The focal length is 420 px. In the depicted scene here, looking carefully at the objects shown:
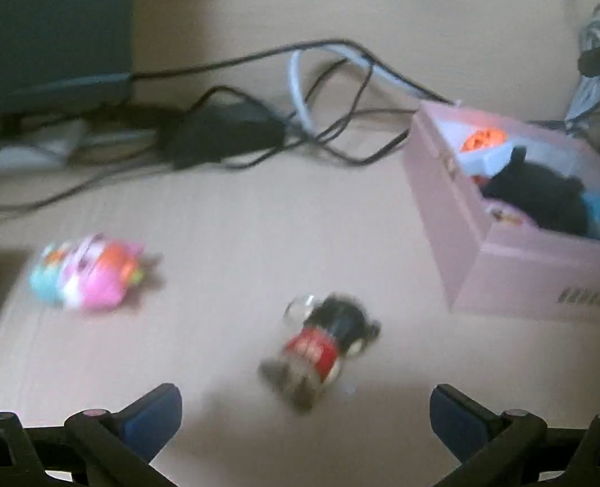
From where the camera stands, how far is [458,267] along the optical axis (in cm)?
24.8

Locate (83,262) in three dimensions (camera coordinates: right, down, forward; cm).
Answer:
(-11.6, 0.8, 20.6)

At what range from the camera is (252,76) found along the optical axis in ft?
1.30

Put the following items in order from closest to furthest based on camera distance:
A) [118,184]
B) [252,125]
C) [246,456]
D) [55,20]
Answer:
[246,456], [55,20], [118,184], [252,125]

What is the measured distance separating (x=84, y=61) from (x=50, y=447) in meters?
0.24

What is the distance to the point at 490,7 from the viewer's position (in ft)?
1.19

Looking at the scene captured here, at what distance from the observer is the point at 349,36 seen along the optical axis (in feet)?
1.24

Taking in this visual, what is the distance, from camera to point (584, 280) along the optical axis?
231 mm

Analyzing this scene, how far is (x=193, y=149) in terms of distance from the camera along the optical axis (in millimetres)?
349

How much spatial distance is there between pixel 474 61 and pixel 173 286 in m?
0.38

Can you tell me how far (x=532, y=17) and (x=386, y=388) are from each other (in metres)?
0.42

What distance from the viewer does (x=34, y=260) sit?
0.25 m

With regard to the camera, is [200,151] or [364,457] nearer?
[364,457]

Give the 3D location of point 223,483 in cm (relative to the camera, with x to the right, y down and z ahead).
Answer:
(-3.3, 10.2, 15.8)

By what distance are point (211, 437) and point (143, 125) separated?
12.00 inches

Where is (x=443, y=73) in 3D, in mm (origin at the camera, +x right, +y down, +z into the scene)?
(152, -186, 410)

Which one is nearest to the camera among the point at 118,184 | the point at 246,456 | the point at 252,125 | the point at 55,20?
the point at 246,456

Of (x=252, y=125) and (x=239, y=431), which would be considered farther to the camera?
(x=252, y=125)

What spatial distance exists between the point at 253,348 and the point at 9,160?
305 mm

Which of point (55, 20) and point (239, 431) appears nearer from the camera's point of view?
point (239, 431)

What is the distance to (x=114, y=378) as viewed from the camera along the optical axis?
0.629ft

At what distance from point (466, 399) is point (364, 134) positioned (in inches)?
14.06

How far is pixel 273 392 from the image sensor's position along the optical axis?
0.20 metres
